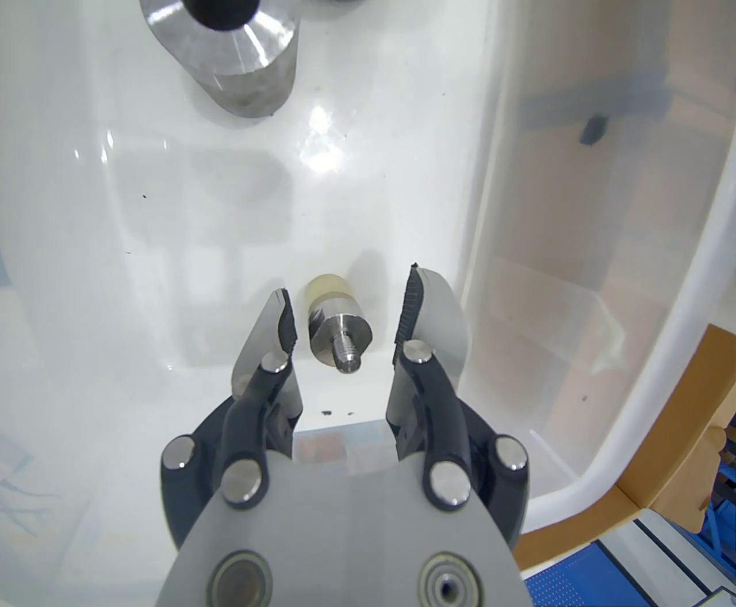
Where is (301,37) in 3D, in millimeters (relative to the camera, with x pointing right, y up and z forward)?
(-23, 99, 102)

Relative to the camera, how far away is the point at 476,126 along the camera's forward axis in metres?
0.128

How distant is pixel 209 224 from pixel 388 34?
110 millimetres

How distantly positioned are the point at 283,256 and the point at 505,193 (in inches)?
4.30

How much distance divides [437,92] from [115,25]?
128 mm

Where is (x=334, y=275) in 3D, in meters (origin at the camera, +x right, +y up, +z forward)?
(-0.013, 0.008, 0.142)

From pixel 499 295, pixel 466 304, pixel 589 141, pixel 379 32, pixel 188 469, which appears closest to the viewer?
pixel 188 469

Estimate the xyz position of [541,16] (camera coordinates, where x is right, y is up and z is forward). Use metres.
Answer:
(0.071, 0.106, 0.096)

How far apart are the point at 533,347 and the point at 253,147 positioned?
5.77 inches

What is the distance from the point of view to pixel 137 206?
0.112 metres

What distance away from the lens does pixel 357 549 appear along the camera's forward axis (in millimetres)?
47

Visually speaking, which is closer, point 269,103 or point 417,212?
point 269,103

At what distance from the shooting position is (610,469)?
9.1 cm

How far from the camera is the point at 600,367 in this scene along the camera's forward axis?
89 mm

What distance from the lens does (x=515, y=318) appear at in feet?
0.413

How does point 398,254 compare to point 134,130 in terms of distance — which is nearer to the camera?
point 134,130

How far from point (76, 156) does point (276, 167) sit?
7.6cm

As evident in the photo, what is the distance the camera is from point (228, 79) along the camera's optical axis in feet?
0.225

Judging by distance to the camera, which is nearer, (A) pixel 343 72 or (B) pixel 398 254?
(A) pixel 343 72

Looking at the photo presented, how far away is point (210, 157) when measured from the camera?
0.364 feet

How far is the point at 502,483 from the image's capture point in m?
0.060

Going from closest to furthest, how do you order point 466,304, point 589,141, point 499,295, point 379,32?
point 589,141 → point 379,32 → point 499,295 → point 466,304

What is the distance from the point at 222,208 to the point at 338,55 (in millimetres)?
79
